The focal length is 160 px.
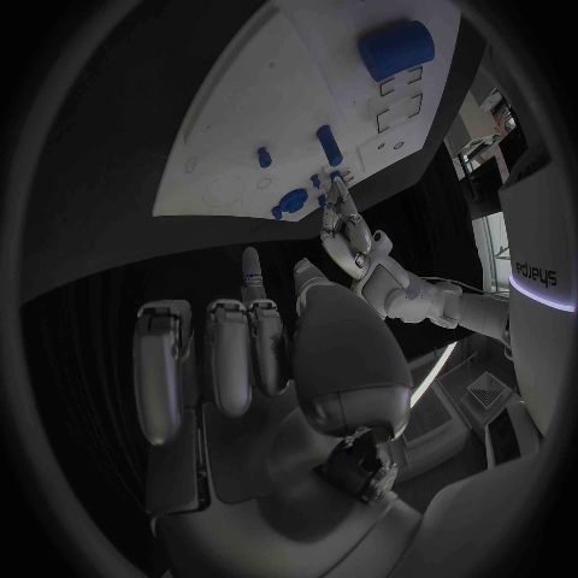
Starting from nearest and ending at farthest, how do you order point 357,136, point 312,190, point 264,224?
point 357,136
point 312,190
point 264,224

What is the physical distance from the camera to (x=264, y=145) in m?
0.141

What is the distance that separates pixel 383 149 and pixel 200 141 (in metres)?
0.295

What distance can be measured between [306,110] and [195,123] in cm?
9.8

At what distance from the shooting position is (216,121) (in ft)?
0.303

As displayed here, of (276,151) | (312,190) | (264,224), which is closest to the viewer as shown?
(276,151)

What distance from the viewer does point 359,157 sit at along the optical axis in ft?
0.782

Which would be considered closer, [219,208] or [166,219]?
[166,219]

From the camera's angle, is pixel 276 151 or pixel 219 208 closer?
pixel 276 151

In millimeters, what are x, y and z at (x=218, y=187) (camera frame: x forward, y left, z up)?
(188, 89, 109)

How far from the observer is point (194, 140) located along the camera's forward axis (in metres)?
0.097

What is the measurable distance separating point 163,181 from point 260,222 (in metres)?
0.257

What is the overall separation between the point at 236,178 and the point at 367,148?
216 millimetres

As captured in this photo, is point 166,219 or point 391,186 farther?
point 391,186

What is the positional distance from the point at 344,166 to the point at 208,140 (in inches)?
9.43

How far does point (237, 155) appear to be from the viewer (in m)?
0.139

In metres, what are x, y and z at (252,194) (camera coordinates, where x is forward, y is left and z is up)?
(0.243, 0.053, 0.123)

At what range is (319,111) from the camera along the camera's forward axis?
0.119 m

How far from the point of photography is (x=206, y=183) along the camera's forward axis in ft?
0.558

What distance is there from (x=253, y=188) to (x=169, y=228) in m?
0.146

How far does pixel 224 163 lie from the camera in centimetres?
15.4

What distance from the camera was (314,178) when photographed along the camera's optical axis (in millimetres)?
261

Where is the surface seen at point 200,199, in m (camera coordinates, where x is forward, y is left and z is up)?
(0.190, 0.116, 0.099)
